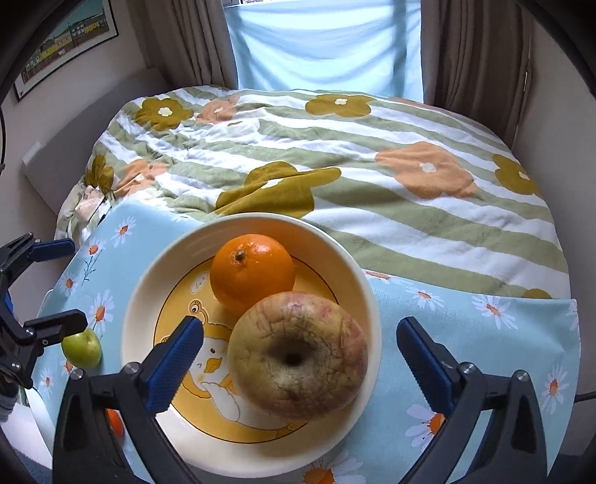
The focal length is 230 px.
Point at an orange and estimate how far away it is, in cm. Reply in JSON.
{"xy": [252, 272], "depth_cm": 13.7}
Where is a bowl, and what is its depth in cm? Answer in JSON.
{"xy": [142, 317], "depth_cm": 15.9}
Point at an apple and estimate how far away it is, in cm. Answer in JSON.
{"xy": [298, 354], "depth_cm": 9.3}
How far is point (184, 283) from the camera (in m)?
0.19
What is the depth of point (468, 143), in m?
0.57
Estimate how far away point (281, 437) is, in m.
0.11
